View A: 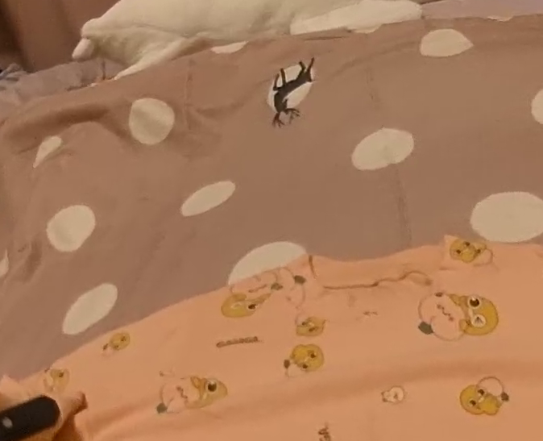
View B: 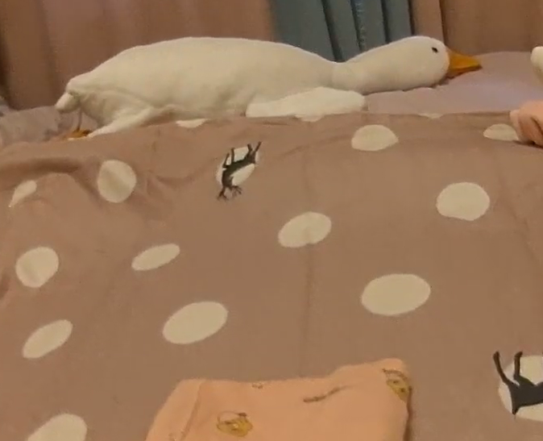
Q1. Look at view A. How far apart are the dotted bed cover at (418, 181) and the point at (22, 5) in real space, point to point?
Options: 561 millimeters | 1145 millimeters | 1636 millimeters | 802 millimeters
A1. 1636 millimeters

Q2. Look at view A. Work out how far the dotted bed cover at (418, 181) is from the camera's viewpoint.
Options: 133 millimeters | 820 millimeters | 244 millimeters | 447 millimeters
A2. 447 millimeters

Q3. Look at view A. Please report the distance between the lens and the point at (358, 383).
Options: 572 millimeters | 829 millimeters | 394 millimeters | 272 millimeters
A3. 272 millimeters

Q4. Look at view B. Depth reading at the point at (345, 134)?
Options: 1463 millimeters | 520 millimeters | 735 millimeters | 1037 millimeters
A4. 735 millimeters

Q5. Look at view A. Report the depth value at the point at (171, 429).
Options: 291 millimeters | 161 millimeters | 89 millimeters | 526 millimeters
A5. 291 millimeters

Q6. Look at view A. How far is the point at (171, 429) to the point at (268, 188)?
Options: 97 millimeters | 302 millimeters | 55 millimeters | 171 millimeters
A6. 302 millimeters

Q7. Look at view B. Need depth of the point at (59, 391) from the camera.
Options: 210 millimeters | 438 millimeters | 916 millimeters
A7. 438 millimeters

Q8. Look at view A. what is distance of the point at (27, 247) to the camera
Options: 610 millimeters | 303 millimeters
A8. 610 millimeters

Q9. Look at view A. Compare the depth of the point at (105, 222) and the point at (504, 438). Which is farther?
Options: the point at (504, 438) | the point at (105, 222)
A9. the point at (105, 222)

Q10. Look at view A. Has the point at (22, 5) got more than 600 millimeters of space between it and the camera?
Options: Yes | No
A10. Yes

